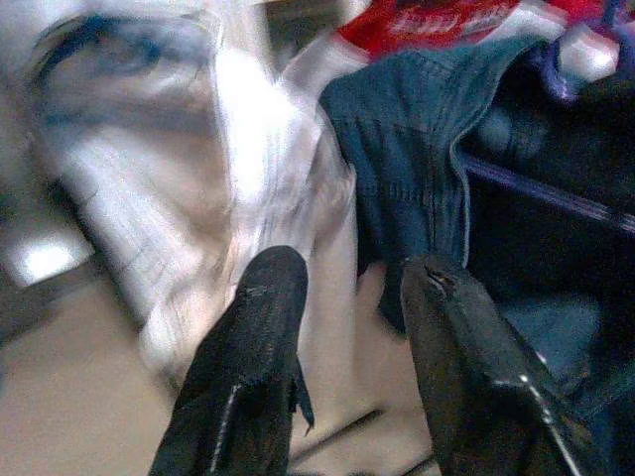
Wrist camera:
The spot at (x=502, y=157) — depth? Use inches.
Somewhere near 10.7 inches.
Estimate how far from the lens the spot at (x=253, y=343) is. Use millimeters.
Roughly 66 millimeters.
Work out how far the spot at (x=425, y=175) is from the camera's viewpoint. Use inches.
I'd estimate 10.7 inches.
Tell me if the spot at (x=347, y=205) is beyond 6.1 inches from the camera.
Yes
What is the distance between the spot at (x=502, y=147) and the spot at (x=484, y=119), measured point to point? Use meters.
Close to 0.023 meters.
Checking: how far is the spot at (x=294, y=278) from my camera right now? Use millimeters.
It's about 85 millimeters away.
